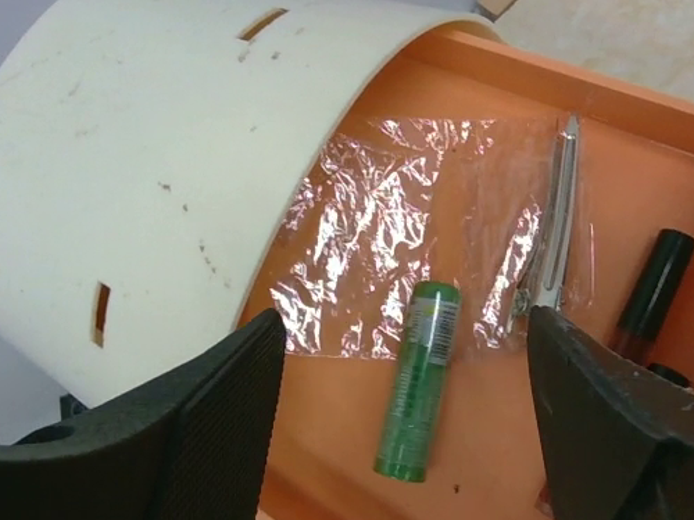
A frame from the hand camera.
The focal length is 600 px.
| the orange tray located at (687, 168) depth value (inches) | 8.4 |
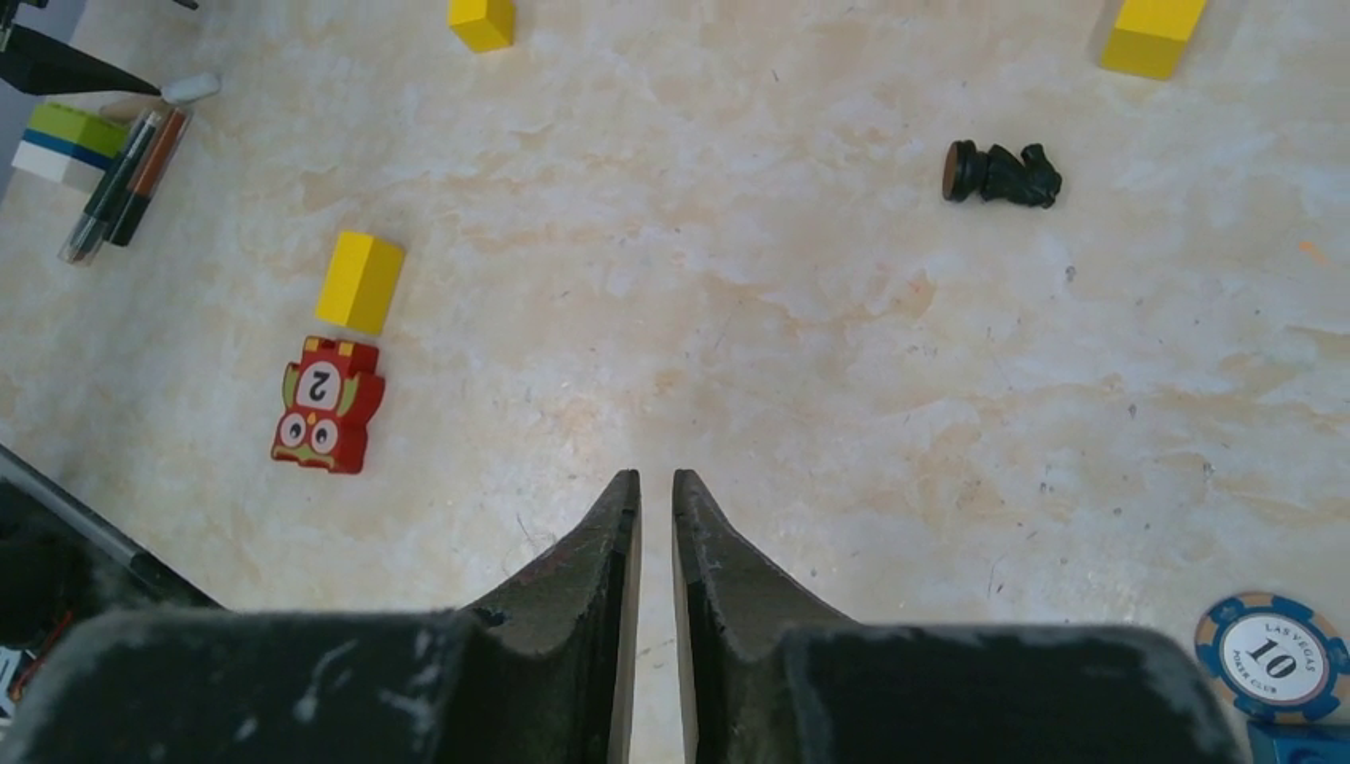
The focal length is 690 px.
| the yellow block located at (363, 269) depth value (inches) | 14.2 |
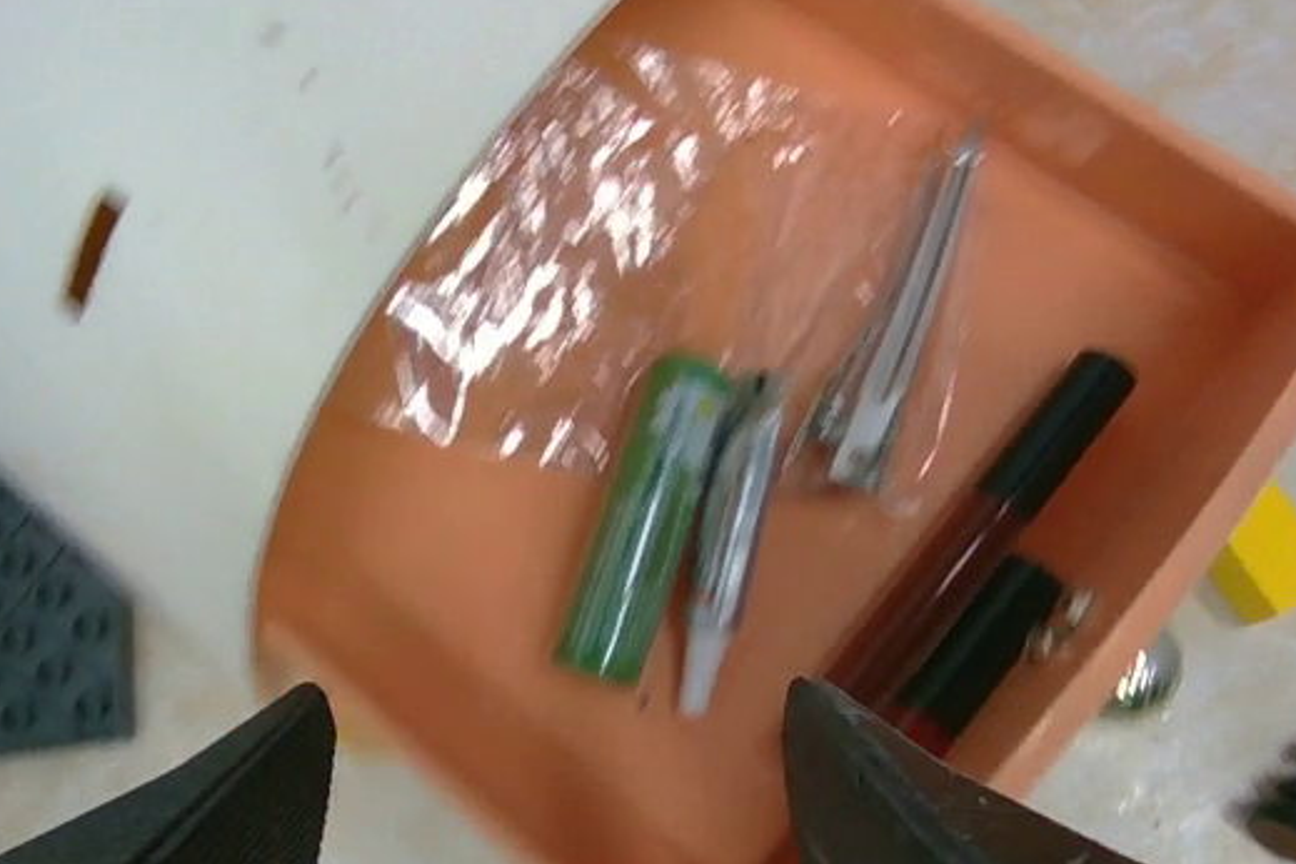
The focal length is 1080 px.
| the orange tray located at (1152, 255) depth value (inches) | 8.9 |
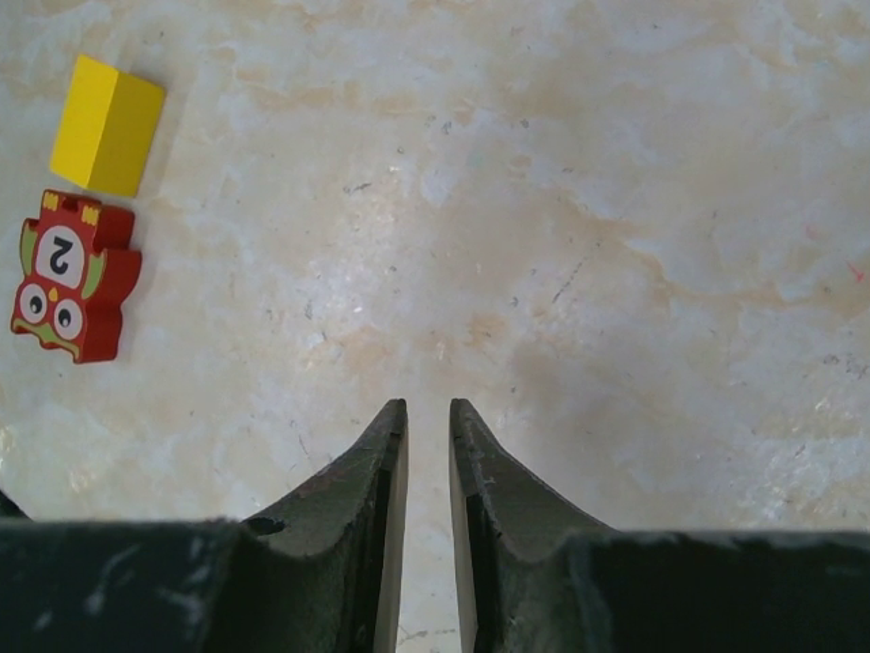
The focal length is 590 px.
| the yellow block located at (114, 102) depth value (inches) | 9.3 |
